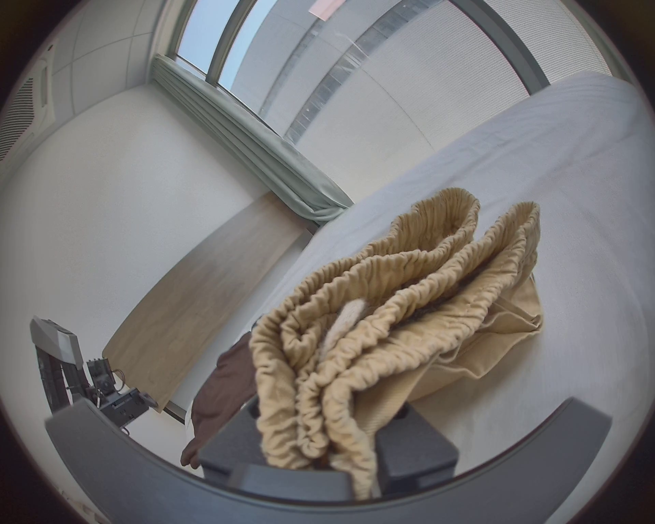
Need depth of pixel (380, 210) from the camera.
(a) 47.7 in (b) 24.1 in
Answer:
(b) 24.1 in
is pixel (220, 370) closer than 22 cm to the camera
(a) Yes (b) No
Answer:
(b) No
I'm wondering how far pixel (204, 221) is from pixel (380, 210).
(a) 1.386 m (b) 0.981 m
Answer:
(b) 0.981 m
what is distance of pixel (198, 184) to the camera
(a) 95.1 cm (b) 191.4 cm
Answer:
(a) 95.1 cm
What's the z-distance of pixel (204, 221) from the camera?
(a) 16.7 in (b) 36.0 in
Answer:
(b) 36.0 in
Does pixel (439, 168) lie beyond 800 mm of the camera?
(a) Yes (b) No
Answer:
(b) No
